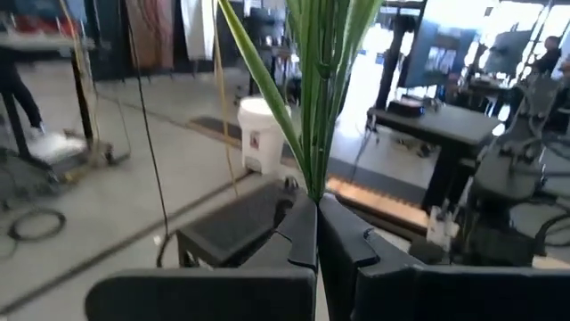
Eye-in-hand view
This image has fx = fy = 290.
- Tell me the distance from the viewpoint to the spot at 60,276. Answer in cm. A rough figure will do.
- 154 centimetres.
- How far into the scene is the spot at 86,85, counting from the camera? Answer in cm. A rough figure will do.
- 237 centimetres.
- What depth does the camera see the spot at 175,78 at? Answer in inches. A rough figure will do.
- 215 inches.
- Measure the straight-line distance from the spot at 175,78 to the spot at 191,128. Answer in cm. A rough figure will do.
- 238 centimetres.
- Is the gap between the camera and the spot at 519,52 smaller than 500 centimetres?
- Yes.
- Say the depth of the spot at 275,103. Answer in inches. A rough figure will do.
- 4 inches.
